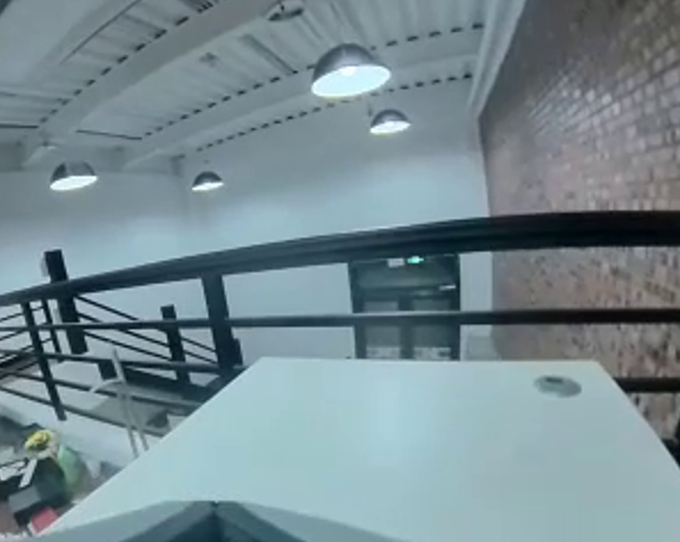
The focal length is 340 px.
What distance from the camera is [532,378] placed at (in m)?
0.51

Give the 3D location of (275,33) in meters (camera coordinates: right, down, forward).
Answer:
(-0.498, -2.479, 3.328)

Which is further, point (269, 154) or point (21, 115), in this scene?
point (269, 154)

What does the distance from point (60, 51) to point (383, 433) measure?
3.41 metres

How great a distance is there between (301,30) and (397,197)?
3220mm

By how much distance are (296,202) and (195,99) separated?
2623 millimetres

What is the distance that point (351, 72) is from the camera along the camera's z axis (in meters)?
2.11

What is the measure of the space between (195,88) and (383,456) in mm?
4806

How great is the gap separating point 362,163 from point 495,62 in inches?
111.75

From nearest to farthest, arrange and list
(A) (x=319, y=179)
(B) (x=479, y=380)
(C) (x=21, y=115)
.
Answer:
(B) (x=479, y=380)
(C) (x=21, y=115)
(A) (x=319, y=179)

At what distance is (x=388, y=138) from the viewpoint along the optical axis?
5947 mm

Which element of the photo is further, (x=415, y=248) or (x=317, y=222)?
(x=317, y=222)

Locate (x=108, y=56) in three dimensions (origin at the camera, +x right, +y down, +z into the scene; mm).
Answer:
(-1974, -2169, 2602)

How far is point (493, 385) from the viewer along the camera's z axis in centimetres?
51.1

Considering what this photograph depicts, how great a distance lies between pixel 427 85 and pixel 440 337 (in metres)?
4.28

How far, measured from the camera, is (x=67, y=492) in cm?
103.2

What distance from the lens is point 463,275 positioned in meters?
6.27

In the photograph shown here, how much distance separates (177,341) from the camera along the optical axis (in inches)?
177.73

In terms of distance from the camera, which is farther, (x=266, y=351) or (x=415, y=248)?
(x=266, y=351)

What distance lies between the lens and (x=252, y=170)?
653.0 centimetres

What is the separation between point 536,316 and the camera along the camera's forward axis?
2.832 ft

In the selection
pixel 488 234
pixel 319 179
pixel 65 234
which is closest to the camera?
pixel 488 234

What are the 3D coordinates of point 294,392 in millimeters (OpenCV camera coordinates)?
(-66, 193, 532)
